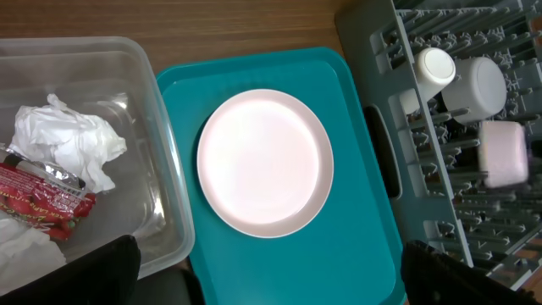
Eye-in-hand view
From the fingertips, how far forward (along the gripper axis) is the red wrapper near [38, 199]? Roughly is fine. Looks like 12 cm.
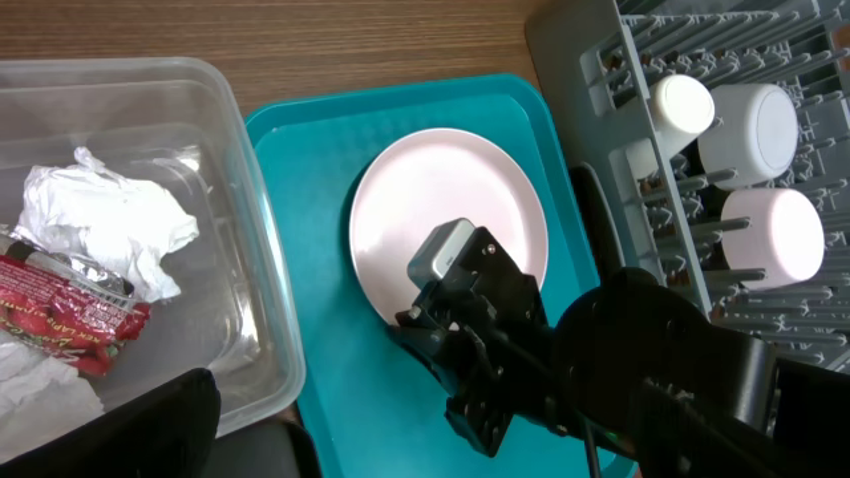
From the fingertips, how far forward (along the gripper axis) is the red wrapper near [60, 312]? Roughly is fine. Looks like 12 cm.
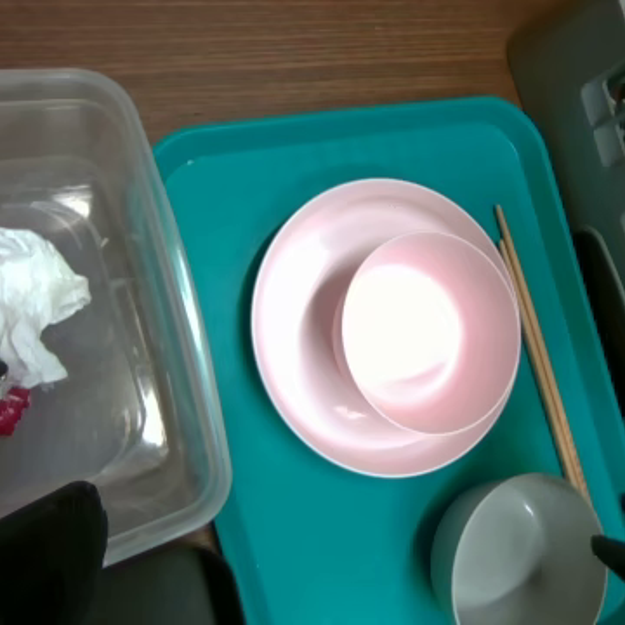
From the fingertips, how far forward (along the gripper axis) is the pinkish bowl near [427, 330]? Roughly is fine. Looks like 26 cm.
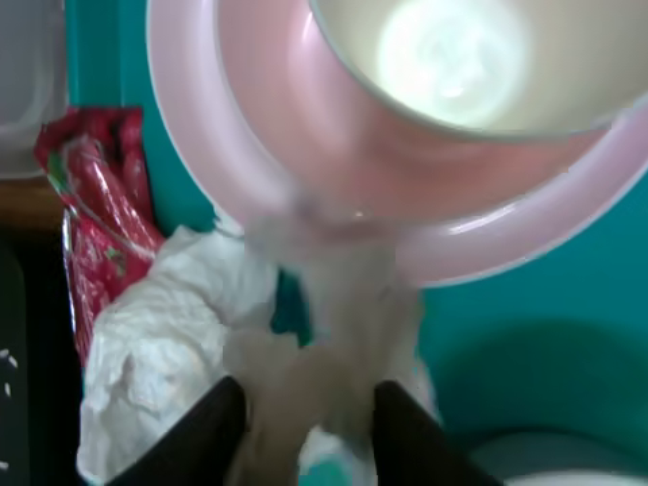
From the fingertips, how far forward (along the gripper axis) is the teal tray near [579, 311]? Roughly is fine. Looks like 6 cm.
